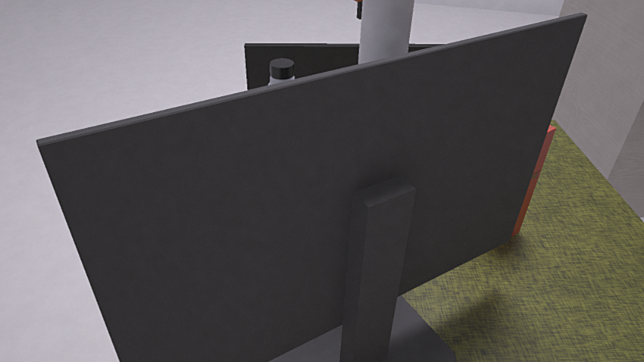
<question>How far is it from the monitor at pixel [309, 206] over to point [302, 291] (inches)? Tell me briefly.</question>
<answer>From the monitor at pixel [309, 206] to point [302, 291] it is 4.3 inches.</answer>
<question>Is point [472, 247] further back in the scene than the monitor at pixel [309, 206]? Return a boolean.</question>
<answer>True</answer>
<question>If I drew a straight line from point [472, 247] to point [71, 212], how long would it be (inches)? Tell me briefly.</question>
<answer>Measured point to point, point [472, 247] and point [71, 212] are 19.3 inches apart.</answer>
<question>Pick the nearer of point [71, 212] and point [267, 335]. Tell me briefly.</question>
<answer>In the depth comparison of point [71, 212] and point [267, 335], the closer one is point [71, 212].</answer>
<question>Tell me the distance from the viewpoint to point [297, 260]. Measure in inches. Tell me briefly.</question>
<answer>Point [297, 260] appears at a camera distance of 18.2 inches.</answer>
